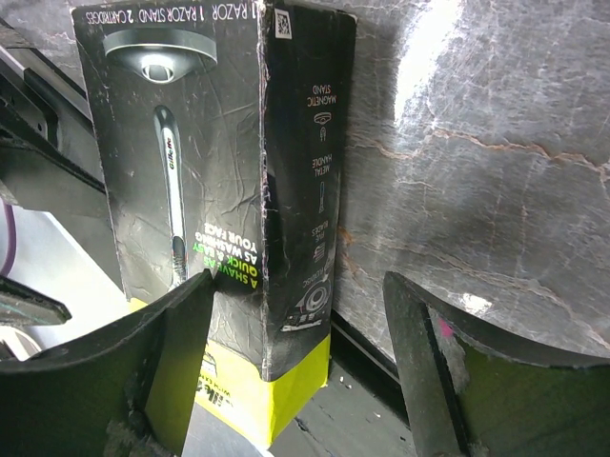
Prompt: What distance separates the spot at (354,167) from the camera?
Response: 15.8 cm.

Prompt: What distance separates the spot at (168,275) from the camera?
Response: 16.9 cm.

Prompt: What distance separates the spot at (82,237) from the camera?
Response: 31.8 cm.

Prompt: What distance separates the spot at (91,403) from the camera?
Response: 6.3 cm.

Prompt: What distance separates the spot at (179,258) from the camera?
Response: 16.0 cm.

Prompt: What distance separates the spot at (120,337) from the camera?
Response: 8.3 cm.

